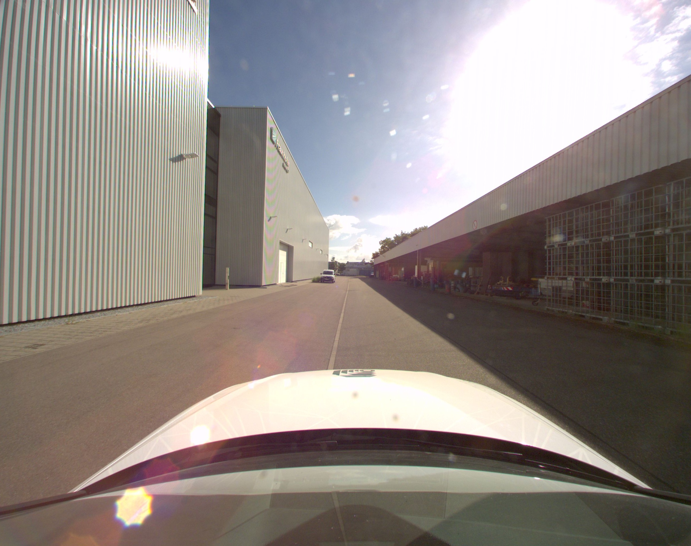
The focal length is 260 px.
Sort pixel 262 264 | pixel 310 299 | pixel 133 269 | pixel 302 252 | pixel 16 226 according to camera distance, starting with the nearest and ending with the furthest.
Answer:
1. pixel 16 226
2. pixel 133 269
3. pixel 310 299
4. pixel 262 264
5. pixel 302 252

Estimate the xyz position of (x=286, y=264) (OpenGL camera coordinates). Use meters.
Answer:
(-7.64, 0.85, -30.96)

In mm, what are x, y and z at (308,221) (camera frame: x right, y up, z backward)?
(-6780, 8011, -42032)

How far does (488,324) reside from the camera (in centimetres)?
730

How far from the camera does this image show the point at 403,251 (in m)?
35.6

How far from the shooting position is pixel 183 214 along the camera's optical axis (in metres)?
10.8

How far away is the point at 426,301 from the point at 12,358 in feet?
42.4

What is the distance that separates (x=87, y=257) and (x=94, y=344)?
3.70 meters

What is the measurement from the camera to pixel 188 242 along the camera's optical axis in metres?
11.2

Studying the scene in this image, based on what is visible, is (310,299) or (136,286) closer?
(136,286)

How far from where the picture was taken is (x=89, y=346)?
460 centimetres

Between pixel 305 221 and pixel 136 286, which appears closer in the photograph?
pixel 136 286

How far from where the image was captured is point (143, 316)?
7261 mm

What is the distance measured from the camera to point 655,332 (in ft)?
19.9

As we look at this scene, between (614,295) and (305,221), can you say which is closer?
(614,295)

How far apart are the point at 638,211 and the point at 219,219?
2314 centimetres

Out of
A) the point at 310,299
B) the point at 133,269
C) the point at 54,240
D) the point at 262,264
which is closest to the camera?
the point at 54,240

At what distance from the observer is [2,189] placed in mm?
5205

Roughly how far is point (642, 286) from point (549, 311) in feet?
8.04

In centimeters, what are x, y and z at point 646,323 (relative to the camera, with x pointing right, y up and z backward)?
(716, -125, -625)

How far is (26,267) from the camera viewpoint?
5605 millimetres

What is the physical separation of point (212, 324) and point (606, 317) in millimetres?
10894

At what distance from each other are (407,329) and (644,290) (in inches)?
268
